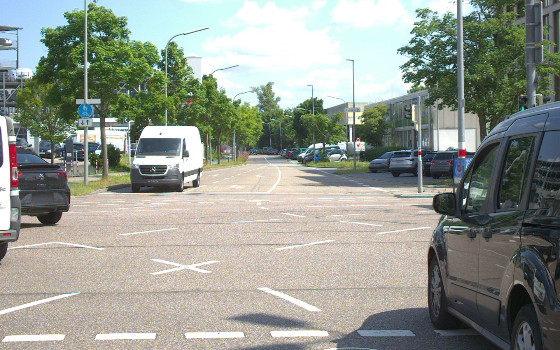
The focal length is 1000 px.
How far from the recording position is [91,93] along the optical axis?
45.2m

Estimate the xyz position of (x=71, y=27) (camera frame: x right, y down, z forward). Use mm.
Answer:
(-9061, -6239, 43726)

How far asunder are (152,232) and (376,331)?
30.5 ft

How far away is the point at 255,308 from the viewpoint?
31.0 feet

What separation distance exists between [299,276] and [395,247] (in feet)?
11.4

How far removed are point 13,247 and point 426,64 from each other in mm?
36971

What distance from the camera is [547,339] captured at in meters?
5.53

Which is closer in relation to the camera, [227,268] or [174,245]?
[227,268]

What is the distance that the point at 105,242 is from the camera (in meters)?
15.5

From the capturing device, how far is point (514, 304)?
6.16 metres

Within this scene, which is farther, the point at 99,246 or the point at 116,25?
the point at 116,25

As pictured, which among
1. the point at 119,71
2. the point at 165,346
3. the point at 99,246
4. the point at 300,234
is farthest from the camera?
the point at 119,71

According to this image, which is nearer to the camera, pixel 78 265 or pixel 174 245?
pixel 78 265

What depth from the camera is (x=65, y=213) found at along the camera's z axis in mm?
18937

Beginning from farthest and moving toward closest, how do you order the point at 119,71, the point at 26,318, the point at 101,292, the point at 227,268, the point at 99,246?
the point at 119,71, the point at 99,246, the point at 227,268, the point at 101,292, the point at 26,318

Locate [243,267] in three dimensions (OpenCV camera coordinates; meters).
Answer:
(-0.43, 1.19, 12.55)

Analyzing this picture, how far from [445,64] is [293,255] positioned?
109 feet

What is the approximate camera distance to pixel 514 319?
6.15 meters

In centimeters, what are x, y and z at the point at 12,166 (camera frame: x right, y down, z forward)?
(-328, -6, 1236)

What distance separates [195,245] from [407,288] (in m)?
5.34

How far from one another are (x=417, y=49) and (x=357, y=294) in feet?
120

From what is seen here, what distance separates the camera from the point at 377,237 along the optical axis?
641 inches

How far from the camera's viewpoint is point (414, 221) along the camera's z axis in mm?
18922
